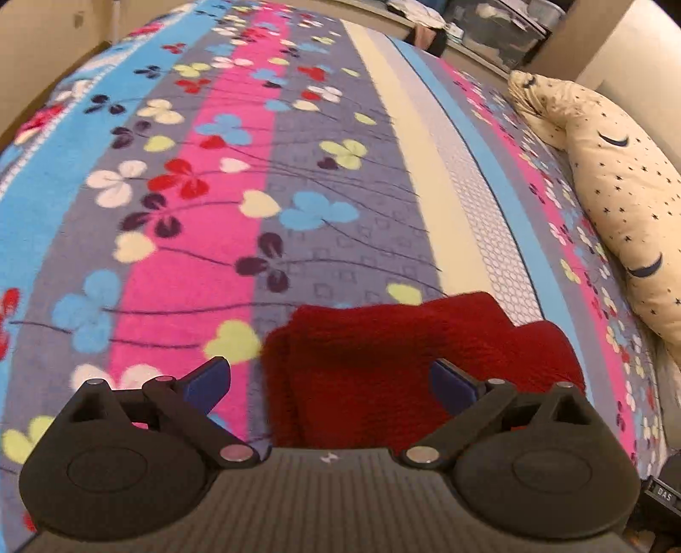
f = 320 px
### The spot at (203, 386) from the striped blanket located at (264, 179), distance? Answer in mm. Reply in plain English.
~271 millimeters

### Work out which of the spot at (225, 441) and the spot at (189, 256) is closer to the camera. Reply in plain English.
the spot at (225, 441)

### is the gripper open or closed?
open

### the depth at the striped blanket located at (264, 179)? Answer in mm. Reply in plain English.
Close to 333 millimeters.

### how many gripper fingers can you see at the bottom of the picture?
two

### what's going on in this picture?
a black gripper is over a bed with a colorful striped and flowery cover, with a dark red cloth item in front of it and a cream moon-patterned cushion off to the right.

